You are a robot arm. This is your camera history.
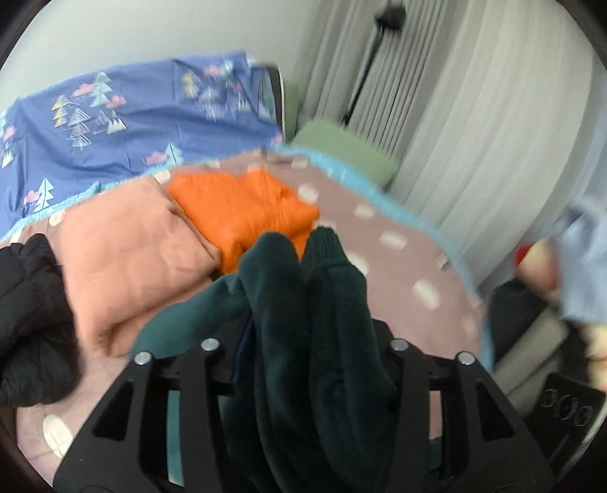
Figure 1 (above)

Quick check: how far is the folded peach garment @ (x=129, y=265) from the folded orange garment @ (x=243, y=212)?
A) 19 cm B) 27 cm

A) 19 cm

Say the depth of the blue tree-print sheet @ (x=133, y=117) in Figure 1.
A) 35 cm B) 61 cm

B) 61 cm

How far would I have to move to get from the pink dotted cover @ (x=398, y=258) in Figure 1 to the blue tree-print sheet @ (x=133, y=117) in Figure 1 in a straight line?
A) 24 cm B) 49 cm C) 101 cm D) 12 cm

C) 101 cm

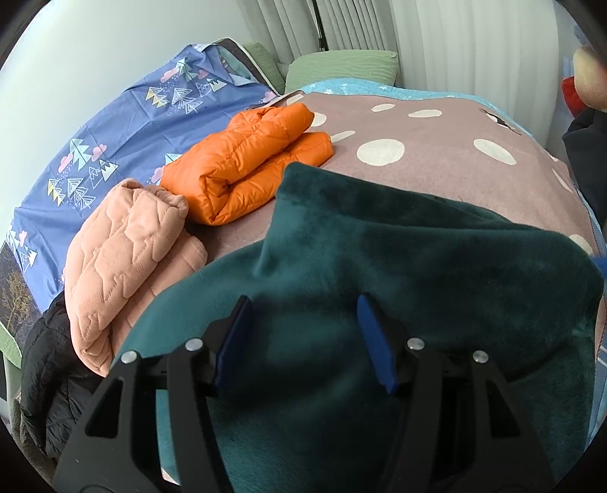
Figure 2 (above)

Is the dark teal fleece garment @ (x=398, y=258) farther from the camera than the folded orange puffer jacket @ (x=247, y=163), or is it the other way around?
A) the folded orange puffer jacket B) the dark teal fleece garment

A) the folded orange puffer jacket

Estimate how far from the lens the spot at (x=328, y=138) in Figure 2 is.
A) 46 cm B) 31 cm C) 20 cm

B) 31 cm

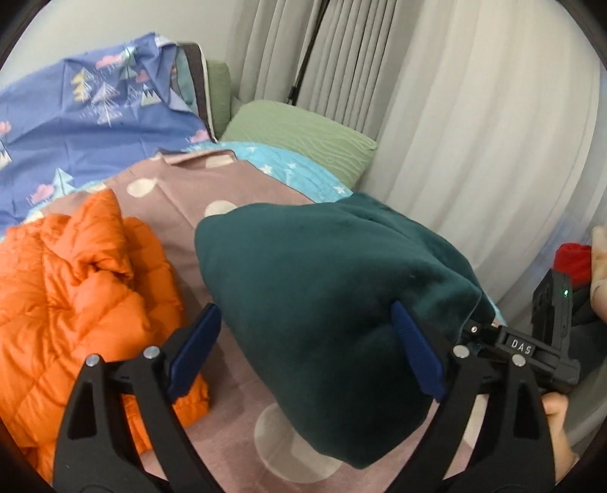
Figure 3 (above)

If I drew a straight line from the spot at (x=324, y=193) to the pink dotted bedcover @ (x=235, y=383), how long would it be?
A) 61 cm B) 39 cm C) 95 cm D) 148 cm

B) 39 cm

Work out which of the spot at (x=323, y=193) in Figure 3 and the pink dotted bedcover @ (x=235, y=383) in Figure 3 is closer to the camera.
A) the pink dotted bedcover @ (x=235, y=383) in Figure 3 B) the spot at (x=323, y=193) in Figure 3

A) the pink dotted bedcover @ (x=235, y=383) in Figure 3

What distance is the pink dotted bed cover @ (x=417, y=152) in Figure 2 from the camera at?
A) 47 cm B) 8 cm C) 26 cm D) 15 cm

C) 26 cm

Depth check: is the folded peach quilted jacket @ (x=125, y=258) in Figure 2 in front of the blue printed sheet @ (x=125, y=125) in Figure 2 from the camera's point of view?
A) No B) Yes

B) Yes

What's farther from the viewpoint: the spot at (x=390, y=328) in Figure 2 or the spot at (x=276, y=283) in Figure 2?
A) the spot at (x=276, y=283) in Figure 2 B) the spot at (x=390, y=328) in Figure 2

A) the spot at (x=276, y=283) in Figure 2

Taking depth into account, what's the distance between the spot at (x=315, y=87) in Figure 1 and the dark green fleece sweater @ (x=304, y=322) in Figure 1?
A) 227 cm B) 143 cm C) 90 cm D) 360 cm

B) 143 cm

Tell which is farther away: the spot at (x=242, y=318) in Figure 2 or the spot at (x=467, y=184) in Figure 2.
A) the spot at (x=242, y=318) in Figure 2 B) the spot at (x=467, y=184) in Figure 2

B) the spot at (x=467, y=184) in Figure 2

